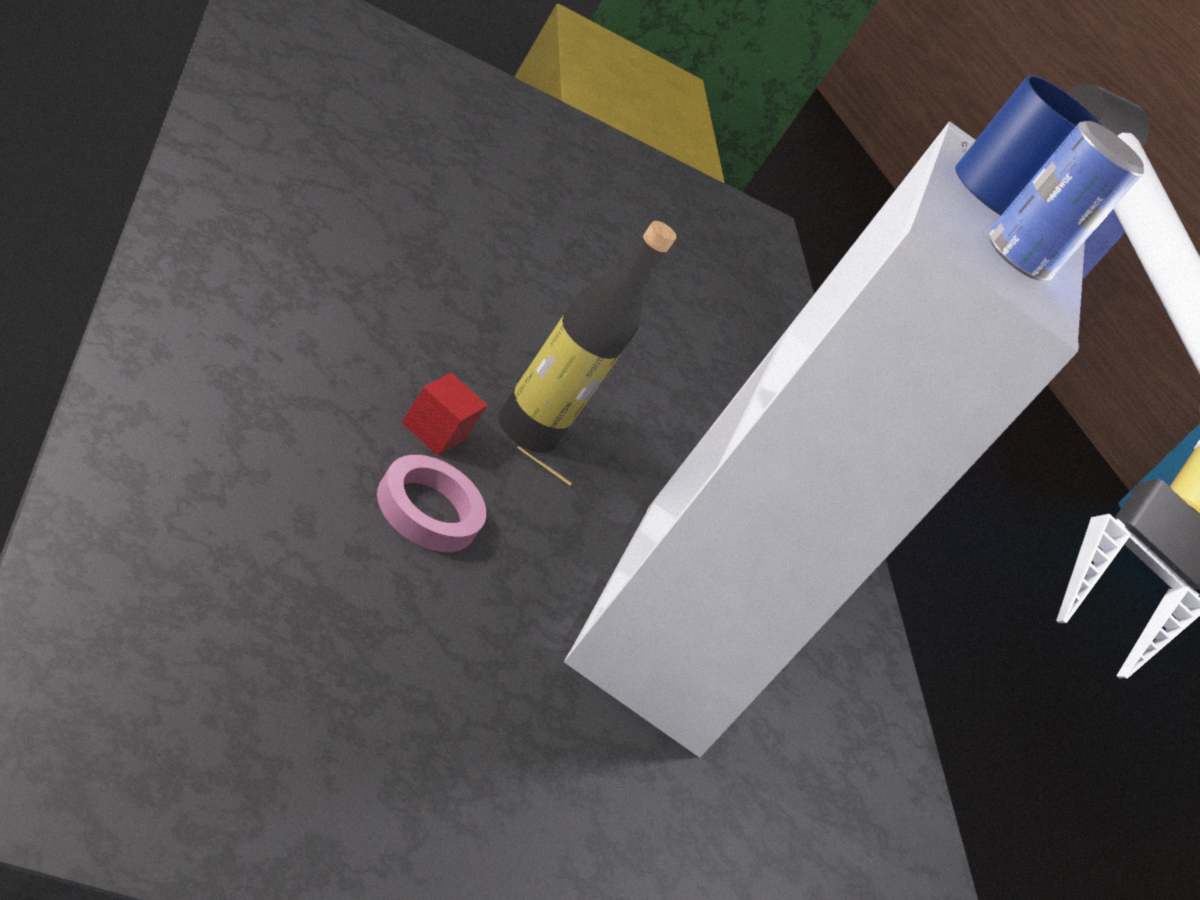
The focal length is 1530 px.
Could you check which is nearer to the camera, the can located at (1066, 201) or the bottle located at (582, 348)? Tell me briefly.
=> The can, it seems.
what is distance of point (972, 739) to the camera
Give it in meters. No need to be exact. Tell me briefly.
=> Maybe 3.0 meters.
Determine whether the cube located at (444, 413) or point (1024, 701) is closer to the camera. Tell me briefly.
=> the cube located at (444, 413)
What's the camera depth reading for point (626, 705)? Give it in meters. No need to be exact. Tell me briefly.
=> Somewhere near 1.5 meters.
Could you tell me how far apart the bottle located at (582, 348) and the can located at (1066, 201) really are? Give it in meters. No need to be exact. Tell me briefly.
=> approx 0.6 meters
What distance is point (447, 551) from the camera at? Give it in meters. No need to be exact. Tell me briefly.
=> Estimated at 1.5 meters.
